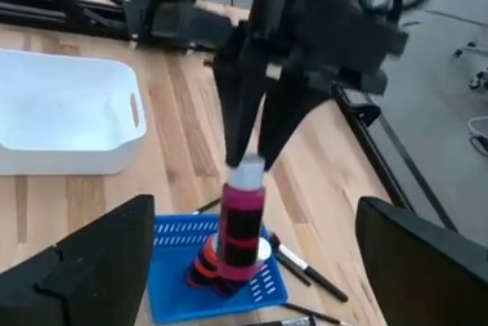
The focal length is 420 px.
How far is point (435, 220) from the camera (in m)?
2.159
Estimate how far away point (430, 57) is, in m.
3.529
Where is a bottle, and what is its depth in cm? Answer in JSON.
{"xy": [245, 192], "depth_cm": 30.5}
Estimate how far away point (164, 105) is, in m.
0.674
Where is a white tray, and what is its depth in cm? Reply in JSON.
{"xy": [56, 117], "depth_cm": 57.5}
